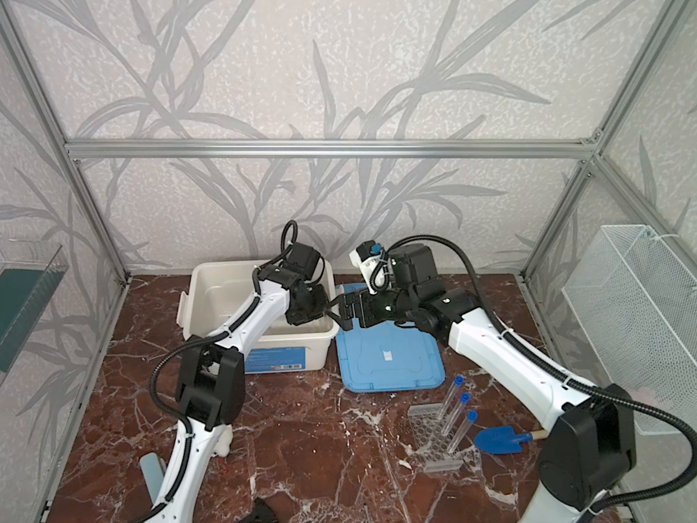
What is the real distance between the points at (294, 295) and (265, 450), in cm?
34.9
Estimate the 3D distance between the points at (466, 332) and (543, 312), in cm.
77.8
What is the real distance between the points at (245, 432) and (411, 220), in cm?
69.3
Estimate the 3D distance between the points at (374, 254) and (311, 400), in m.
0.397
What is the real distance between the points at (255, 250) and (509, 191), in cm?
69.1
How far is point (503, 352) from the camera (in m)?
0.540
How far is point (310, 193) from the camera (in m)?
1.088
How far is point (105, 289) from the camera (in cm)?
120.9
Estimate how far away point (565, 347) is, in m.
1.128
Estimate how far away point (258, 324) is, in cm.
70.3
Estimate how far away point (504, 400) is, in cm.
98.3
